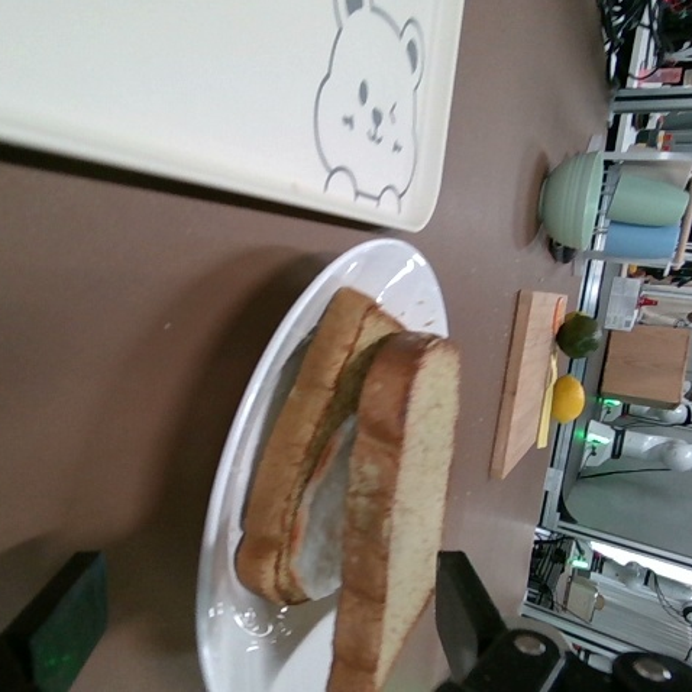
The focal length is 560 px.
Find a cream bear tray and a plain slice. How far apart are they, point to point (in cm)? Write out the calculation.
Cream bear tray: pixel (297, 102), depth ≈ 22.0 cm
Plain slice: pixel (323, 395), depth ≈ 21.3 cm
Difference across the image ≈ 11.6 cm
Depth difference = 22.0 − 21.3 = 0.7 cm
Straight-line distance = √(difference across the image² + depth difference²) = √(11.6² + 0.7²) = 11.6 cm
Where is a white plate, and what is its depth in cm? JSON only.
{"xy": [259, 647], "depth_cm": 23.5}
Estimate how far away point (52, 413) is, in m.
0.153
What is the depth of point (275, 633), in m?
0.247
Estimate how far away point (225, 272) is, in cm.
20.4
